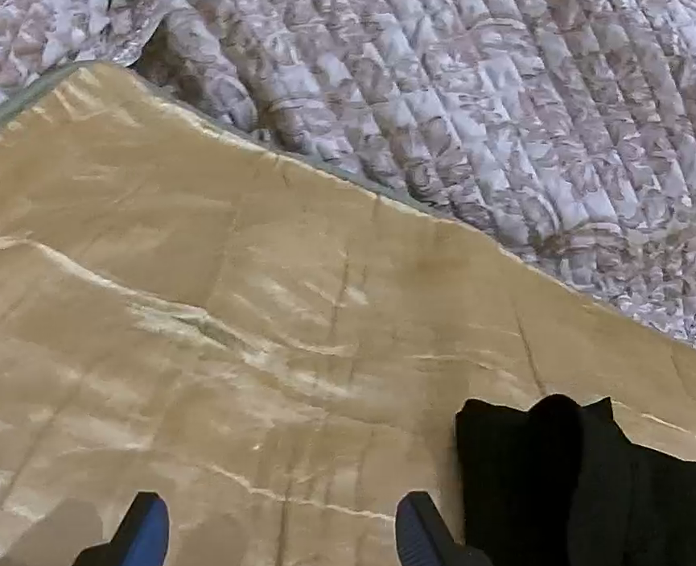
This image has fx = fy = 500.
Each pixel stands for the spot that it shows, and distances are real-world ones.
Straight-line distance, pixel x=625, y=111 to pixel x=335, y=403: 451 mm.
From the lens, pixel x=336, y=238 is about 354 mm away.
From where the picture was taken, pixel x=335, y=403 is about 231 mm away.
